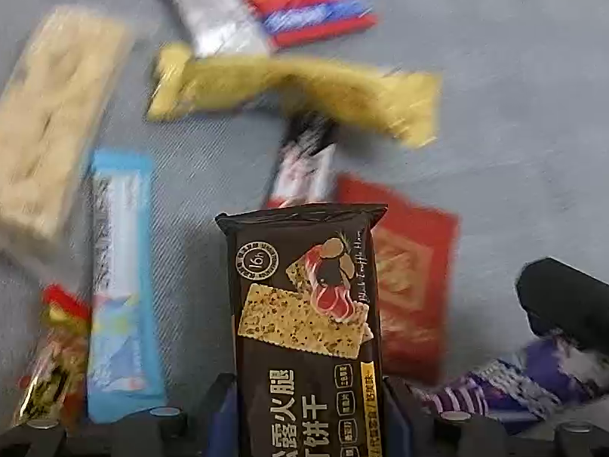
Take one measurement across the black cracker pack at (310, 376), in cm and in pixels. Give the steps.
Actual span ≈ 3.7 cm
Edges: (236, 381), (380, 372)
Span in the image = sqrt((380 - 236)^2 + (381 - 372)^2) = 144 px
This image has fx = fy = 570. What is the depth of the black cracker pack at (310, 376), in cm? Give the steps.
Distance = focal length * actual span / span in the image = 570 * 3.7 / 144 = 14.6 cm
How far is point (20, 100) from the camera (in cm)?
18.1
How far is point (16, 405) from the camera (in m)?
0.159
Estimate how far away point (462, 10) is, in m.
0.320
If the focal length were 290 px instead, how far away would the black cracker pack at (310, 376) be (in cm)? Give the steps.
Distance = focal length * actual span / span in the image = 290 * 3.7 / 144 = 7.5 cm
